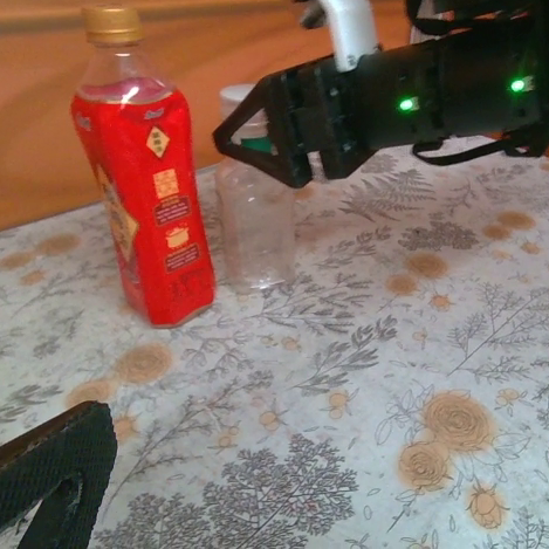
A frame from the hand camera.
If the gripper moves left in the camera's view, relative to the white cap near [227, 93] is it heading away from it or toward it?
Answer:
toward it
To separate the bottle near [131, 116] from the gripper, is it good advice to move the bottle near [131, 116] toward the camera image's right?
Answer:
no
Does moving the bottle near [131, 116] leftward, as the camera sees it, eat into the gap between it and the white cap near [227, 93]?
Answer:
no
